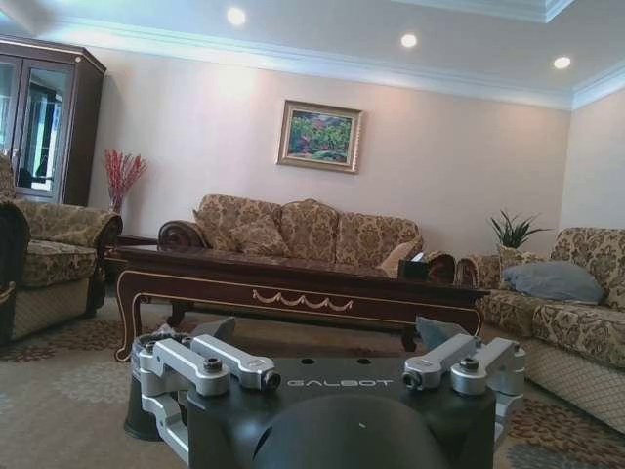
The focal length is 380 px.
Is pixel (513,38) or is pixel (584,162) the farther one from the camera? Answer in a sentence.
My answer is pixel (584,162).
Please tell me the depth of pixel (110,25) as seen from the camera. Tell me briefly.
Around 3.72m.
Taking depth into account, what's the distance between pixel (110,25) and pixel (603,255)? Tell me briefly.
roughly 4.56m
Am I right that pixel (603,255) is closer to the camera than pixel (274,128), or not? Write 1 for yes and 0 for no.
1
is pixel (325,214) closer than 2m to the camera
Write 1 for yes and 0 for no.
0
How far from the camera would you say pixel (103,102) is? Answer in a sentence.
The depth is 3.73m.
